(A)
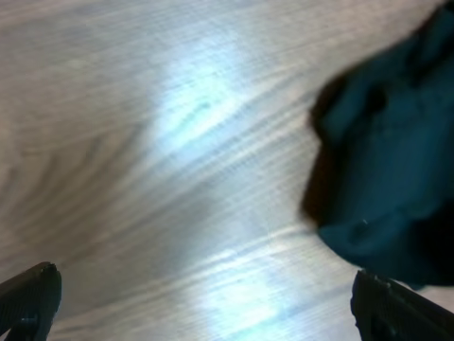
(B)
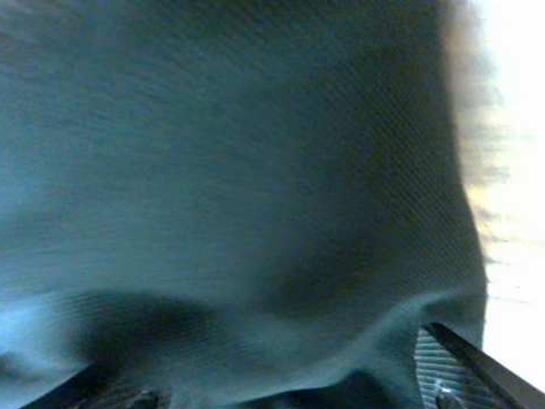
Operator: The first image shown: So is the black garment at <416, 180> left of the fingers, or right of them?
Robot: right
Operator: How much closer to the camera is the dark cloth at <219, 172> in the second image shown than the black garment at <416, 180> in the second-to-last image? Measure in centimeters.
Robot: 16.8
